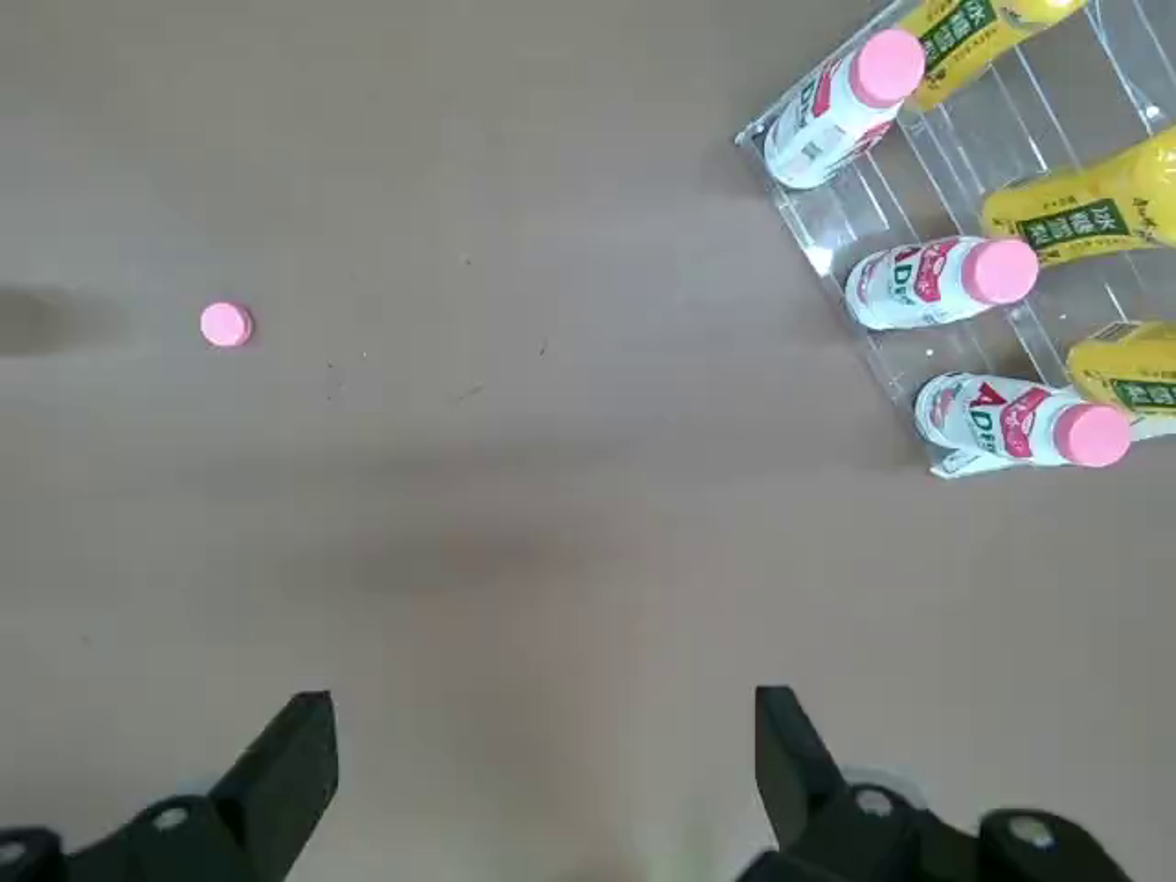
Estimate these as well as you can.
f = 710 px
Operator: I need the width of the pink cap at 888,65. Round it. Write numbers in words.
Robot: Four centimetres.
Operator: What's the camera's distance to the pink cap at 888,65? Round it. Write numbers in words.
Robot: Forty-one centimetres.
